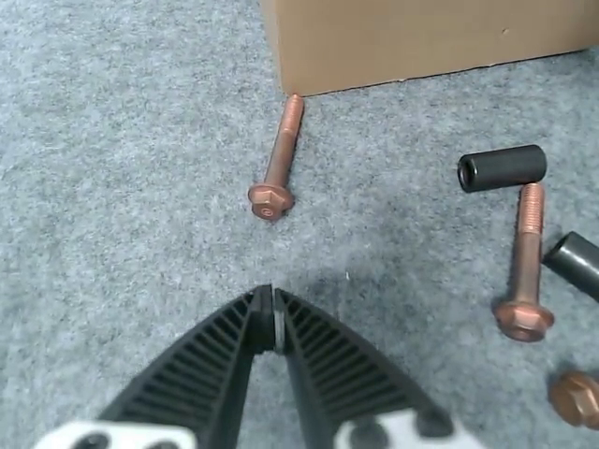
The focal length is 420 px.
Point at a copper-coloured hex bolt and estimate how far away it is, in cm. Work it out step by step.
Pixel: (575, 393)
Edge pixels: (574, 370), (574, 426)
Size in pixels = 426 − 370 = 56 px
Actual size ≈ 1.9 cm
Depth = focal length × actual size ÷ size in pixels = 420 × 1.9 ÷ 56 = 14.2 cm
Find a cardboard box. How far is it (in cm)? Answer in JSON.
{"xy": [331, 44], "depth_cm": 20.7}
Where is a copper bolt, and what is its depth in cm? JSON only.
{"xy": [271, 198], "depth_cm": 18.9}
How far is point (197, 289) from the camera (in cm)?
18.7
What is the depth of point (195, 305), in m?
0.18
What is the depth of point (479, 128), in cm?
22.2
